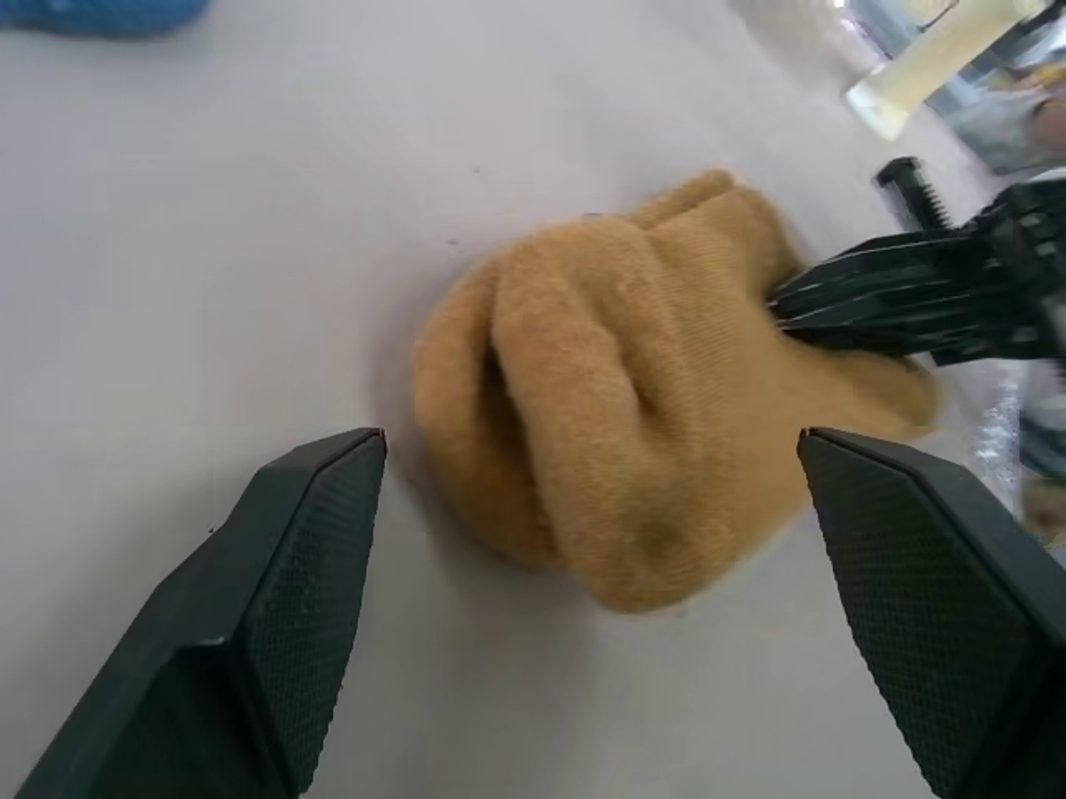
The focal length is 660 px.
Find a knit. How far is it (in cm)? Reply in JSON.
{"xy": [617, 400], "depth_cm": 10.8}
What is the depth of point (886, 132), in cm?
43.1
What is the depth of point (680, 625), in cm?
11.8
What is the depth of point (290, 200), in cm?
12.2
